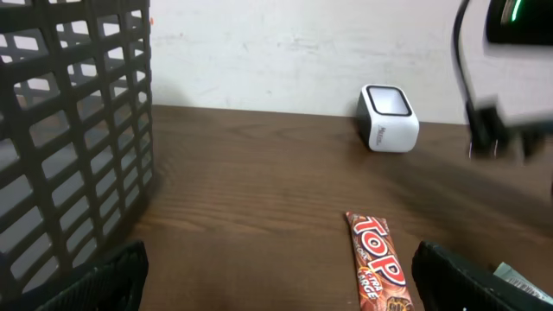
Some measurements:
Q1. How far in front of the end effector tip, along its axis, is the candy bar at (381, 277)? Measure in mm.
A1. Roughly 117 mm.

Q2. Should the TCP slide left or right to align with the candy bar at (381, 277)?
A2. I'd say right.

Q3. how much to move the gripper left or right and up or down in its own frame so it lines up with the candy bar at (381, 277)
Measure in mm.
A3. It's 98 mm to the right and 148 mm down.

